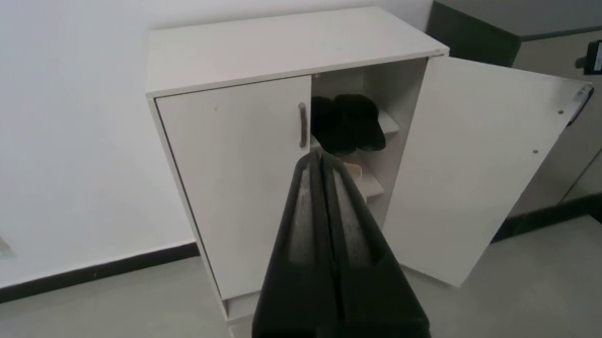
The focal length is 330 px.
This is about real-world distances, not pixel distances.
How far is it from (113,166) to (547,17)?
1.132 meters

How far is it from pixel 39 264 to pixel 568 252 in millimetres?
1920

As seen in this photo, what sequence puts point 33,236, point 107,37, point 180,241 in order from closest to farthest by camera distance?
point 107,37 → point 33,236 → point 180,241

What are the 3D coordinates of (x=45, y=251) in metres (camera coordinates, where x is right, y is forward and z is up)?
(-0.792, 1.002, -0.256)

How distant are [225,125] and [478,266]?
1.128m

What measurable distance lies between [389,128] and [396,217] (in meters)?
0.259

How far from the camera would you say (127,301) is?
1090mm

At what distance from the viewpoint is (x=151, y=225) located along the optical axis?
106.3cm

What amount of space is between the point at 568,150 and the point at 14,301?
1851mm

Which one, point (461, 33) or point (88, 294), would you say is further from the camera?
point (88, 294)

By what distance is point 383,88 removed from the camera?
851 mm

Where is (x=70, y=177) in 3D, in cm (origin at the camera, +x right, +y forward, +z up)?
(-61.5, 87.1, -2.3)

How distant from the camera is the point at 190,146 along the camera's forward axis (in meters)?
0.565

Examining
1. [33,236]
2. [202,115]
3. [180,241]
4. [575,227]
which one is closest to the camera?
[202,115]

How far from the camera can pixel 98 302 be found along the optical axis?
3.561ft

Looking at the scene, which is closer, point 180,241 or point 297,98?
point 297,98

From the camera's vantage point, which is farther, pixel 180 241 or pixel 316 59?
pixel 180 241

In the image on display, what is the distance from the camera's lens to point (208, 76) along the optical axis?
1.706 feet

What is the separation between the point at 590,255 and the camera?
1338 millimetres

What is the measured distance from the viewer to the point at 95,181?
900 millimetres

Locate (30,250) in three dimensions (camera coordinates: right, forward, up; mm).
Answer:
(-821, 983, -248)

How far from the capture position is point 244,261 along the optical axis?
0.841 meters

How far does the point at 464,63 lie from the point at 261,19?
426mm
